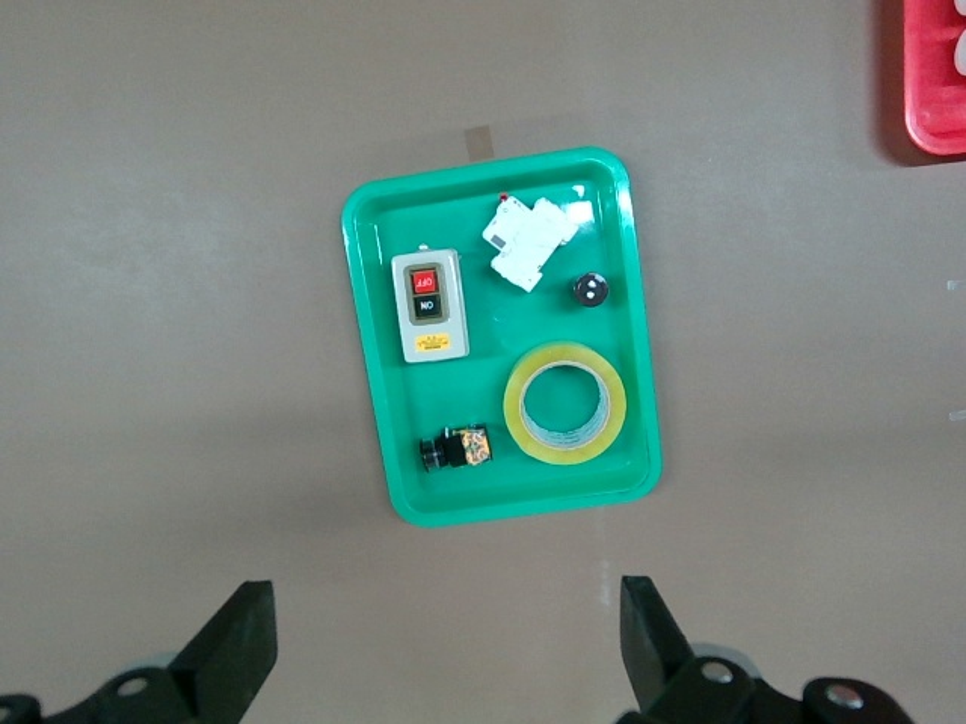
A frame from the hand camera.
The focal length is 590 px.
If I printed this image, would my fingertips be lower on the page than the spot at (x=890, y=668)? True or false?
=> False.
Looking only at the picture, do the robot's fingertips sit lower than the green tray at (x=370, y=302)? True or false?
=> True.
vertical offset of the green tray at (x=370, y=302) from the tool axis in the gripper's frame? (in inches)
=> It's 3.5 inches up in the gripper's frame.
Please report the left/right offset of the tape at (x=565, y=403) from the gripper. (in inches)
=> It comes to 3.4 inches right.
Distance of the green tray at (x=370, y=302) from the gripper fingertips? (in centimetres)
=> 40.8 centimetres, roughly.
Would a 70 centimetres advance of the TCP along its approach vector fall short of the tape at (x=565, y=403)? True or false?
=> False
